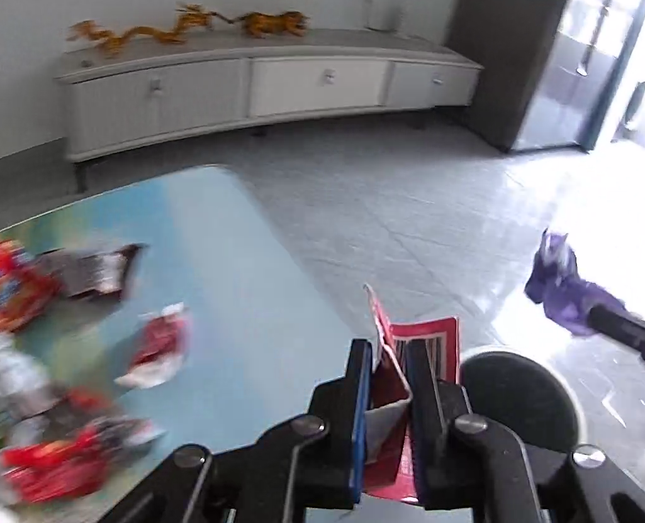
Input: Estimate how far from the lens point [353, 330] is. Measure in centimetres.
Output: 30.3
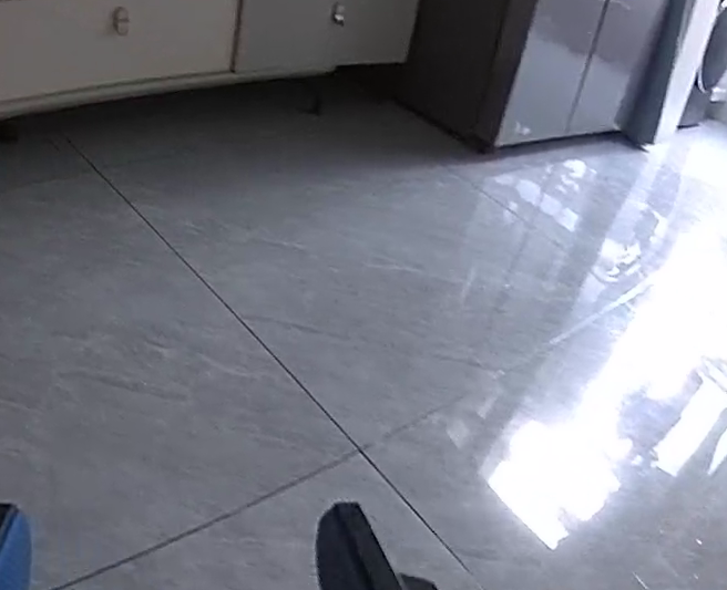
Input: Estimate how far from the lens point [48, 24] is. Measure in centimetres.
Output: 111.1
